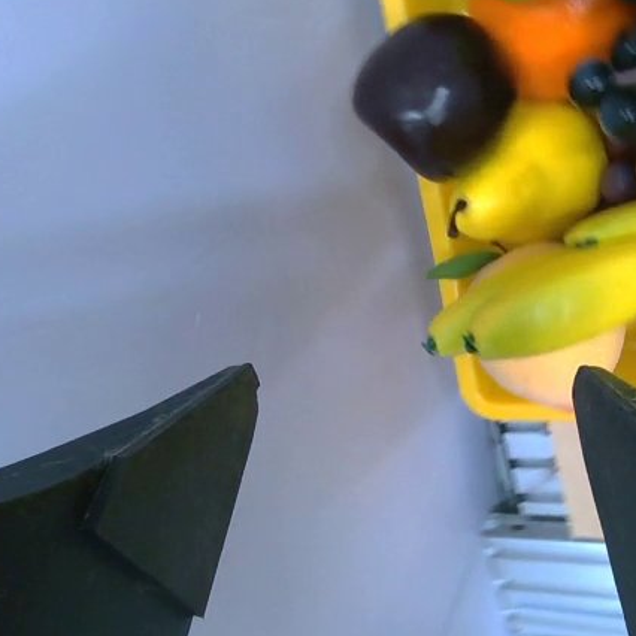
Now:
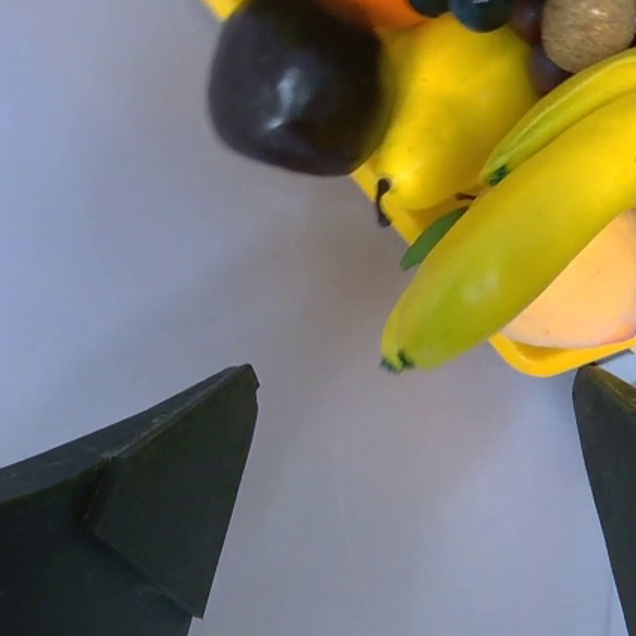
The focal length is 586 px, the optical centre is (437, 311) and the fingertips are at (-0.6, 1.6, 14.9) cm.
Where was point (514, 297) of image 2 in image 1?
[565, 335]
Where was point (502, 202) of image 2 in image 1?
[593, 262]
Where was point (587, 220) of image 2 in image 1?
out of view
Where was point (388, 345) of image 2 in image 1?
[441, 330]
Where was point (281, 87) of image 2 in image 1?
[438, 93]
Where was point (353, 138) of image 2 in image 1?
[455, 157]
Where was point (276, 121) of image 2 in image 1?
[417, 115]
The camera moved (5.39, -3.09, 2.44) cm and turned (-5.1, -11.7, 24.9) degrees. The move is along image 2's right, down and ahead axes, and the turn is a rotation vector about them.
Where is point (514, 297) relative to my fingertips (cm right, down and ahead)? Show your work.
Same point in image 1: (565, 335)
Lens distortion: small
Without the rotation = (565, 335) rotated by (5.1, 11.7, -24.9) degrees = (682, 197)
Parallax in x = 682 - 514 = 168 px
Pixels from centre = 682 - 437 = 245 px
Depth = (focal length · move right - pixels from centre · move ahead) / parallax = (586 · 5.39 - 245 · 2.44) / 168 = (3158.54 - 597.8) / 168 = 2560.74 / 168 = 15.2 cm
Right of the camera = (x - centre x) · depth / focal length = (514 - 437) · 15.2 / 586 = 2.0 cm
Down from the camera = (y - centre y) · depth / focal length = (297 - 311) · 15.2 / 586 = -0.4 cm
From the fingertips = (right, down, depth) - fingertips = (2.0, -0.4, 15.2) - (-0.6, 1.6, 14.9) = (2.6, -2.0, 0.3) cm
Would closing now pinch that exact spot? no
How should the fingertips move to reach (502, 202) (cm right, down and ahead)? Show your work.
Same point in image 1: (593, 262)
Lens distortion: small
Without the rotation = (593, 262) rotated by (5.1, 11.7, -24.9) degrees = (679, 110)
Parallax in x = 679 - 502 = 177 px
Pixels from centre = 679 - 437 = 242 px
Depth = (focal length · move right - pixels from centre · move ahead) / parallax = (586 · 5.39 - 242 · 2.44) / 177 = (3158.54 - 590.48) / 177 = 2568.06 / 177 = 14.5 cm
Right of the camera = (x - centre x) · depth / focal length = (502 - 437) · 14.5 / 586 = 1.6 cm
Down from the camera = (y - centre y) · depth / focal length = (202 - 311) · 14.5 / 586 = -2.7 cm
From the fingertips = (right, down, depth) - fingertips = (1.6, -2.7, 14.5) - (-0.6, 1.6, 14.9) = (2.2, -4.3, -0.4) cm
Would closing now pinch that exact spot? no
